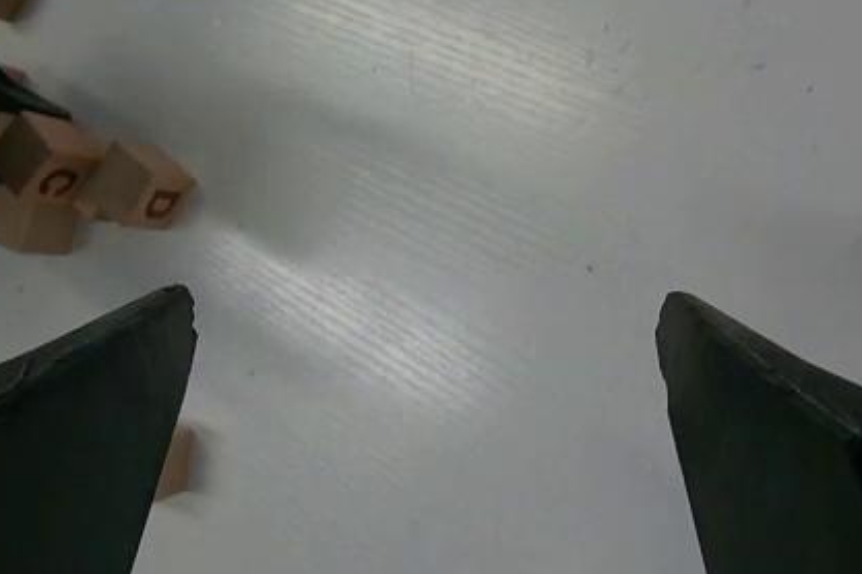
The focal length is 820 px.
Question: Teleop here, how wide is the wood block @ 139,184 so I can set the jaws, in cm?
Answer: 4.0 centimeters

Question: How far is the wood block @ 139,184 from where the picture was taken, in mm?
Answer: 368 millimeters

